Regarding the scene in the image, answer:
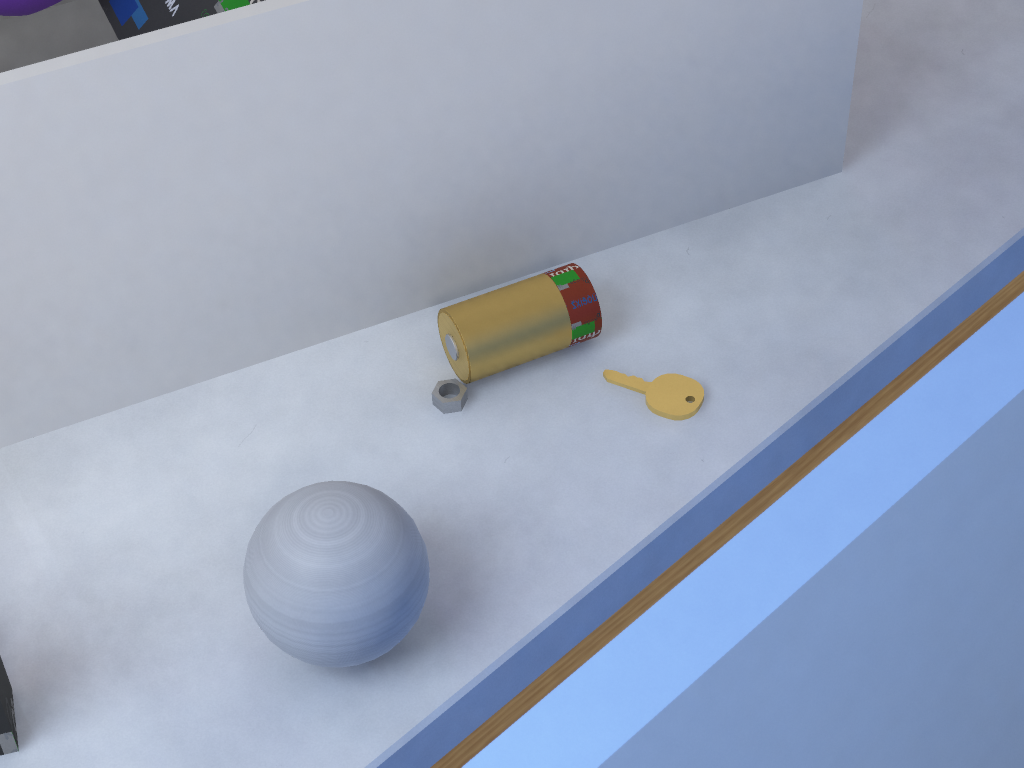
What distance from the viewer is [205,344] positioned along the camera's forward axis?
79.8cm

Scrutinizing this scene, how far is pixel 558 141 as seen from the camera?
31.79 inches

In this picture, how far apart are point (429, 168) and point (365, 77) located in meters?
0.058

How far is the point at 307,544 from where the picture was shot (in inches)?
26.14

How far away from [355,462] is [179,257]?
0.107 metres

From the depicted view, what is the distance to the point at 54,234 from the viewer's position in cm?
72.8

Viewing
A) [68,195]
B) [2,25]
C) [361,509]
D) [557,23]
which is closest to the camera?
[361,509]

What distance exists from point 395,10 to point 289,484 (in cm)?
19.1

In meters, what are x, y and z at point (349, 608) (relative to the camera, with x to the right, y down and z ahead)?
(-0.056, 0.077, 0.663)

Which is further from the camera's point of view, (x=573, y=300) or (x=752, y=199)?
(x=752, y=199)

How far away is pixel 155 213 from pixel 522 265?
6.96 inches

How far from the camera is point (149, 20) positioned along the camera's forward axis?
0.822m

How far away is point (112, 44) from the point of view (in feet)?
2.268

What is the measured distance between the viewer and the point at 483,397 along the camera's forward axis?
80.0 centimetres

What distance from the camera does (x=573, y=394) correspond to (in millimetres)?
800

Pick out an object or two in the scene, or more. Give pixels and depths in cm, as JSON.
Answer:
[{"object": "battery", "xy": [519, 322], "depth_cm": 79.0}, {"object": "nut", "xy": [447, 390], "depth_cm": 80.0}]

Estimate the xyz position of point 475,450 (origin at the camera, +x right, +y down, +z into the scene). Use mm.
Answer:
(-15, 27, 780)

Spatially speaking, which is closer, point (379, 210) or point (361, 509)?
point (361, 509)
